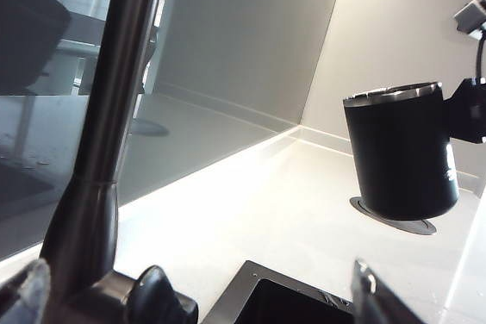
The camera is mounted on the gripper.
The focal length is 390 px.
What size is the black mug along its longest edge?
11.7cm.
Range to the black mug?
34.0cm.
